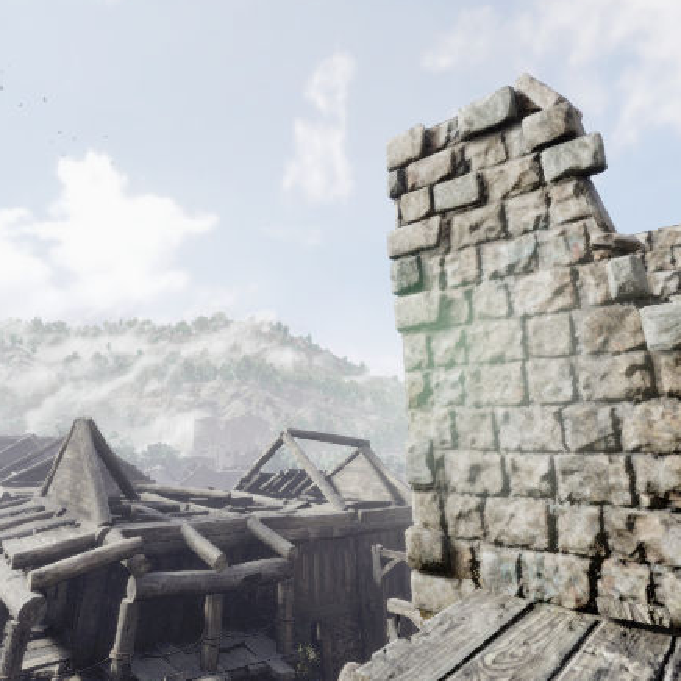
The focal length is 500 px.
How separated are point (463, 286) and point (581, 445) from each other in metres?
1.85

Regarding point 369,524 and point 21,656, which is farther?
point 369,524

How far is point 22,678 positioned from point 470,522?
12.9 meters

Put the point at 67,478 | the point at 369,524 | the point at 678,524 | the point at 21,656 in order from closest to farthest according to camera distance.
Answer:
1. the point at 678,524
2. the point at 21,656
3. the point at 67,478
4. the point at 369,524

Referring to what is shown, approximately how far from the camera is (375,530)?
20.2 meters

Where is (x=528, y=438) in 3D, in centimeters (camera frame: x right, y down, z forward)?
(169, 87, 483)

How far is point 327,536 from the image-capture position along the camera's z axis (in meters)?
18.6

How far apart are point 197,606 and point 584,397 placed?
14.3m

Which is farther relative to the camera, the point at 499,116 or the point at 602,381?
the point at 499,116

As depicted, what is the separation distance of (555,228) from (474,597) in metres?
3.43

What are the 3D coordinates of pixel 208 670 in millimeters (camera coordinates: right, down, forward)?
(-3334, 8134, 12768)

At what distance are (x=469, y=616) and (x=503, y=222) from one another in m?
3.58

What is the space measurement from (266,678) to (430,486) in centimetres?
1436

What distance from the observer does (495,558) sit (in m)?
4.88

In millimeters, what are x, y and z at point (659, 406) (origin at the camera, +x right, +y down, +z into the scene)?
(2516, 506, 4288)

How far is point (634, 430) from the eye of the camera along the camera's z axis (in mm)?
4365

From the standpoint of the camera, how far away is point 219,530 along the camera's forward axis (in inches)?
627

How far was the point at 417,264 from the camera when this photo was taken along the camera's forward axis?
18.7 feet

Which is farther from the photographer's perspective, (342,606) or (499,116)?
(342,606)

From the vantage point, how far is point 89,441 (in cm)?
1695

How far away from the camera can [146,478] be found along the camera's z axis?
3108 centimetres

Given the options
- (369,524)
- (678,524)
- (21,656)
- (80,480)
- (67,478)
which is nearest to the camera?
(678,524)

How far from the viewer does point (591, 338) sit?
15.2ft
